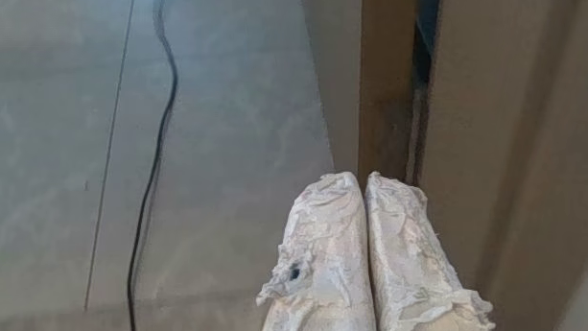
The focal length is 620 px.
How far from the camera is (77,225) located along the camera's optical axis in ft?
3.348

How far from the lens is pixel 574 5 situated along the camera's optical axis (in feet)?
1.129

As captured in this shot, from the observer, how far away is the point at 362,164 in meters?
0.765

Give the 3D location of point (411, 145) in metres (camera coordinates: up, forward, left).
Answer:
(0.023, 0.751, -0.140)

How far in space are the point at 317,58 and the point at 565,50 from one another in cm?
85.6

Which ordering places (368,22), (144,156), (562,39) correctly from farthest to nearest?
1. (144,156)
2. (368,22)
3. (562,39)

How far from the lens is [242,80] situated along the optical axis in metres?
1.286

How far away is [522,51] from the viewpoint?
39.0cm

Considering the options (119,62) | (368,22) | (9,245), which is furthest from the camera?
(119,62)

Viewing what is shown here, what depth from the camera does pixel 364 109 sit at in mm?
705

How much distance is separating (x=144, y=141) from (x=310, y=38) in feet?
1.347

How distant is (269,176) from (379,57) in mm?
461

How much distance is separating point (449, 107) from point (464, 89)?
49 mm

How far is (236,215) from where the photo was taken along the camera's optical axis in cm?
102.2

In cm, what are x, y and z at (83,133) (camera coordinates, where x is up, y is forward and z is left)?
(5.8, 118.7, 39.5)

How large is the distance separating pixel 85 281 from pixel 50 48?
0.665 metres

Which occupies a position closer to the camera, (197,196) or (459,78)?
(459,78)

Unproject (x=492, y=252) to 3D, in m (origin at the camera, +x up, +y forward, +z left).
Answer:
(-0.070, 0.492, -0.159)

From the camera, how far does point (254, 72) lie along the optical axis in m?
1.300

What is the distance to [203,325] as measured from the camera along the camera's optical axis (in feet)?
2.865

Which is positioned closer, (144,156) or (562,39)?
(562,39)

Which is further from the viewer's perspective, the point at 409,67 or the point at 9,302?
the point at 9,302

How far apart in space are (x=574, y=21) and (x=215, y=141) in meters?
0.863
